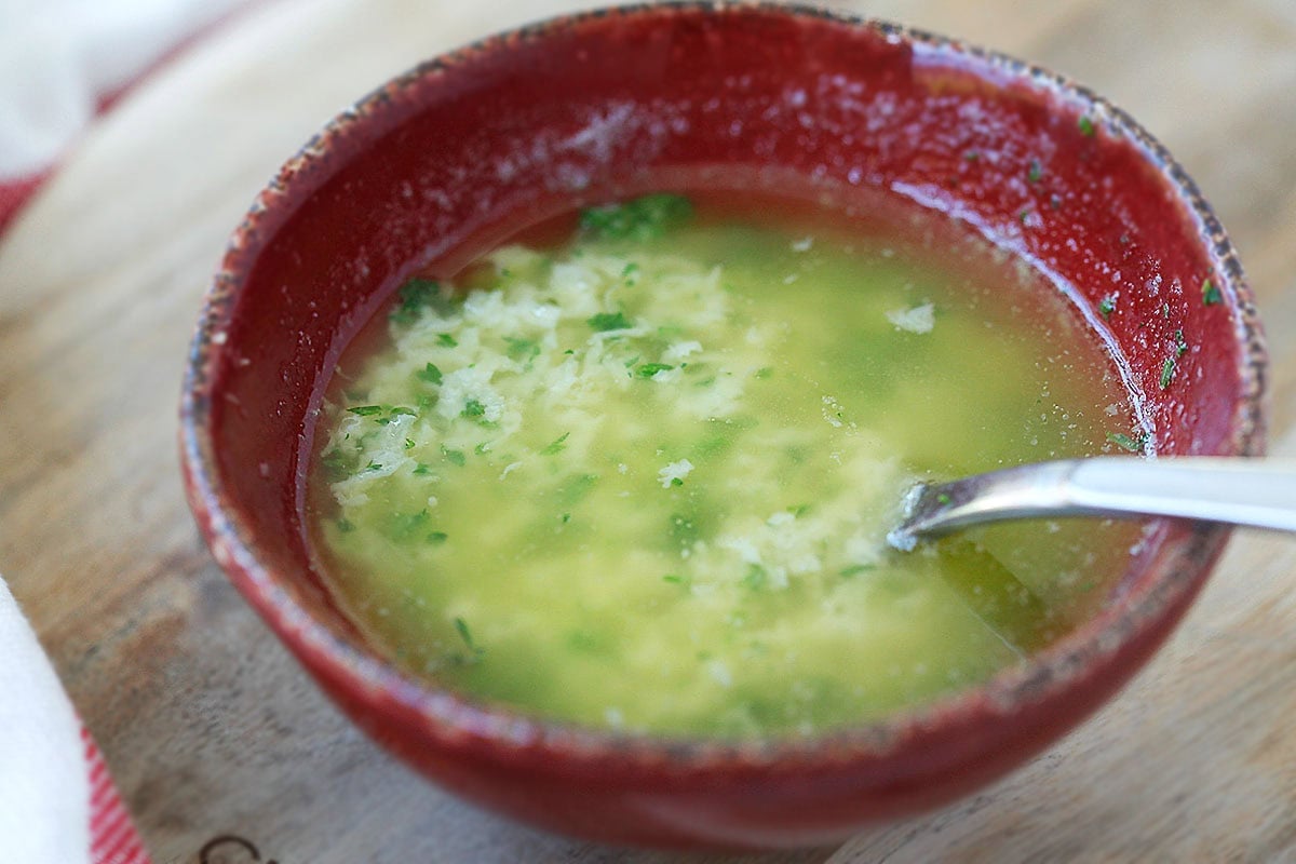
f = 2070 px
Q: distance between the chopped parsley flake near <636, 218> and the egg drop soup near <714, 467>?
Approx. 4.7 cm.
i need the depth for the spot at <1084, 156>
Approx. 25.3 cm.
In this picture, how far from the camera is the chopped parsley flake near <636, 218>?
Approx. 27.7 cm.
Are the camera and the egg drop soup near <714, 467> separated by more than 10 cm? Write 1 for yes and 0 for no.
1
